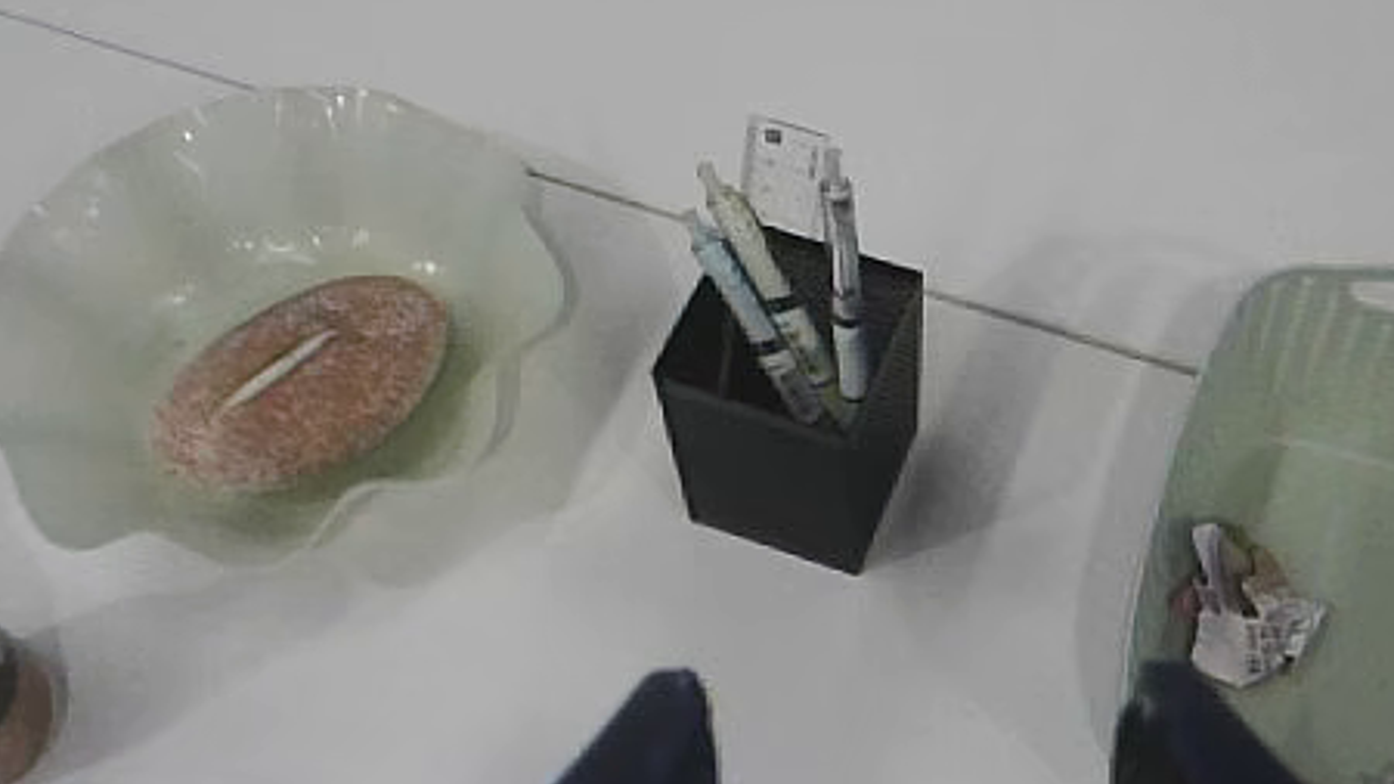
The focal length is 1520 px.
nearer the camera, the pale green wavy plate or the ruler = The ruler
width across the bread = 0.063 m
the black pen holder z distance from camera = 0.496 m
